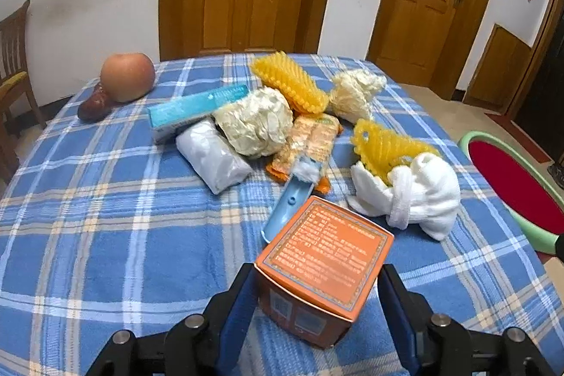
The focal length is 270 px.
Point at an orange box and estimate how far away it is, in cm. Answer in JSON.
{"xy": [320, 267], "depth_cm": 9.9}
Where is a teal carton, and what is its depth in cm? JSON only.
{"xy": [184, 110], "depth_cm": 18.1}
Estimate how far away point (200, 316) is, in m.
0.072
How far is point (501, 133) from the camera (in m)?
1.918
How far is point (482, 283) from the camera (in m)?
0.166
